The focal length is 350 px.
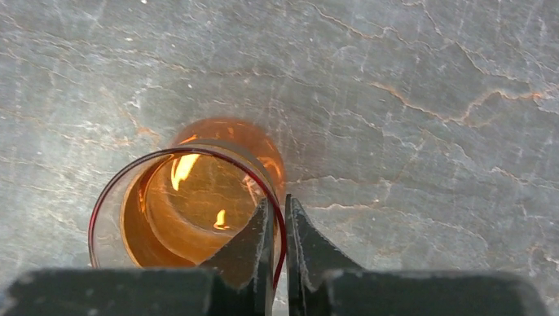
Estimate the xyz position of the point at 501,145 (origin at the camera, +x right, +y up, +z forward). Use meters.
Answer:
(0.178, 0.010, 0.278)

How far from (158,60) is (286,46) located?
0.294ft

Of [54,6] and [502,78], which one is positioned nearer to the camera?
[54,6]

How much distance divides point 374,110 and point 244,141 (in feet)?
0.328

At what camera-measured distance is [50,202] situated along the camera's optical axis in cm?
24.7

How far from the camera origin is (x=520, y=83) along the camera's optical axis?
0.274 metres

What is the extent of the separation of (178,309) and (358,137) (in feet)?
0.806

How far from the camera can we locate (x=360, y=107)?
26.3 centimetres

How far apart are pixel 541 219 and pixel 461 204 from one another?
7.6 cm

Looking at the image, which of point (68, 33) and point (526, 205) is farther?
point (526, 205)

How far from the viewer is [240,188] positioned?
0.850 feet

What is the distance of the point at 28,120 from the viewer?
240 mm

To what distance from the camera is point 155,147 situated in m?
0.250

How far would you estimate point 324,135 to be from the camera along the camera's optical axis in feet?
0.860

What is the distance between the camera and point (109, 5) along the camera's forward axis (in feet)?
0.779

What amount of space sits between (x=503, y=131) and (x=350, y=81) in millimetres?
132

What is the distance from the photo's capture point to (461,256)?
0.936 ft

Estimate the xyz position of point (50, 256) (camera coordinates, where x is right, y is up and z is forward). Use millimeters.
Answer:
(-163, -71, 251)

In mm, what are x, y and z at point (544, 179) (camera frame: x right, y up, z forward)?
(220, -18, 286)

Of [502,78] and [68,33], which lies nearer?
[68,33]

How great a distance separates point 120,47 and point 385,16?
0.619 ft
